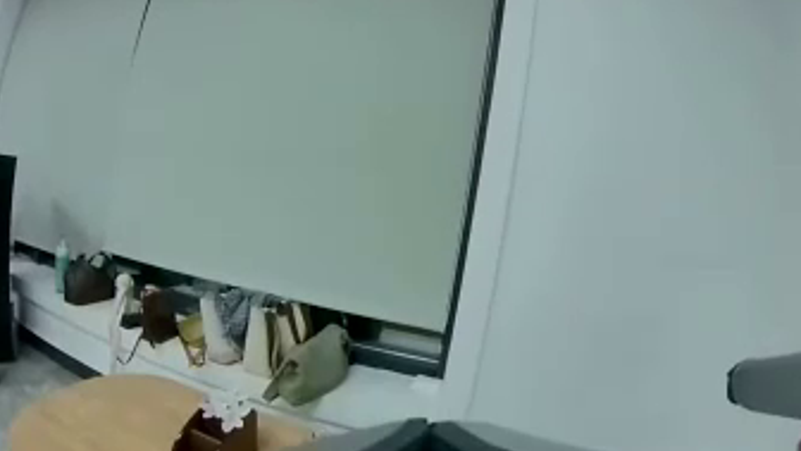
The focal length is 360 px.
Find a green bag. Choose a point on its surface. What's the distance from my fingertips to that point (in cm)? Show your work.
Where the fingertips would meet: pixel (456, 417), depth: about 11.0 cm
Green bag: pixel (313, 371), depth: about 108.2 cm
Ahead = object depth - fingertip depth = 108.2 - 11.0 = 97.2 cm
Right of the fingertips: about -38.4 cm
Down from the fingertips: about 32.6 cm
Straight-line distance = sqrt(ahead^2 + right^2 + down^2) = sqrt(97.2^2 + (-38.4)^2 + 32.6^2) = 109.5 cm
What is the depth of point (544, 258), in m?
1.02
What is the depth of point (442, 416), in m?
1.07
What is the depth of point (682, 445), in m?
0.99
